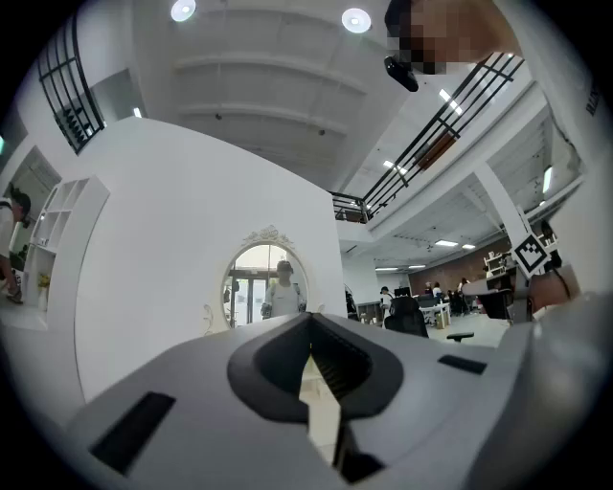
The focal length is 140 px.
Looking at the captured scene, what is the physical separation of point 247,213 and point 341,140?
14.418 ft

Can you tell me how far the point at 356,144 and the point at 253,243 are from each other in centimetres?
467.5

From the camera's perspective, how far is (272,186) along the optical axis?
3.310 feet

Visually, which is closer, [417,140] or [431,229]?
[417,140]

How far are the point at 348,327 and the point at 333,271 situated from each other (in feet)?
2.765

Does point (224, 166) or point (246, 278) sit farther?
point (224, 166)

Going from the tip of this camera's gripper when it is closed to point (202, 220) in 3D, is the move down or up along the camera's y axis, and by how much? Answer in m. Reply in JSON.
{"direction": "up", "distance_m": 0.194}

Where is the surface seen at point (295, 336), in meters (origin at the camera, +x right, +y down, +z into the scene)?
(-0.008, 0.060, 0.084)

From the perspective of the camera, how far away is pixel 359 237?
2.966m

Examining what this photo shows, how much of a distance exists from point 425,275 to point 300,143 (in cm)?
679.7

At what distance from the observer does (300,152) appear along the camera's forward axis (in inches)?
163.87

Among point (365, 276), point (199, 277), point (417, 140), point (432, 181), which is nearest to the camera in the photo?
point (199, 277)

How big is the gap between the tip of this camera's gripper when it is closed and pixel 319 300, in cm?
69.3

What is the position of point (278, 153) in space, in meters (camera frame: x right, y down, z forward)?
(-0.953, -2.902, 4.137)

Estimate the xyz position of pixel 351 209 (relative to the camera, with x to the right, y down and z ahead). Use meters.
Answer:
(1.073, -0.874, 3.474)

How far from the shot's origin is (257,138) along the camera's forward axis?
142.63 inches

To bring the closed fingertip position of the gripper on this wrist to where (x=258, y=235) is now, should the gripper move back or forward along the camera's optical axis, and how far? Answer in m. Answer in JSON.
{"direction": "forward", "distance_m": 0.670}

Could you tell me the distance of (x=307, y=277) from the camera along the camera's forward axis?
0.788 meters

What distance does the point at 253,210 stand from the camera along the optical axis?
2.896 ft

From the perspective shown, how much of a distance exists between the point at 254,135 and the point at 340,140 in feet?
8.477

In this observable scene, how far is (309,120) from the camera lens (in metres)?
3.275

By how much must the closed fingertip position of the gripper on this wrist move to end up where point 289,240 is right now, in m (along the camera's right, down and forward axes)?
(-0.114, -0.073, 0.722)

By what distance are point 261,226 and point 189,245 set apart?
435 millimetres

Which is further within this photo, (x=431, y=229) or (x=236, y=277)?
(x=431, y=229)

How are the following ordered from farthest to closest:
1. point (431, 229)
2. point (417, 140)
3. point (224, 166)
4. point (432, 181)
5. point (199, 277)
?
point (431, 229) > point (417, 140) > point (432, 181) > point (224, 166) > point (199, 277)

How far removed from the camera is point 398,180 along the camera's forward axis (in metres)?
2.547

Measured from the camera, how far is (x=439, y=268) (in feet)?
14.559
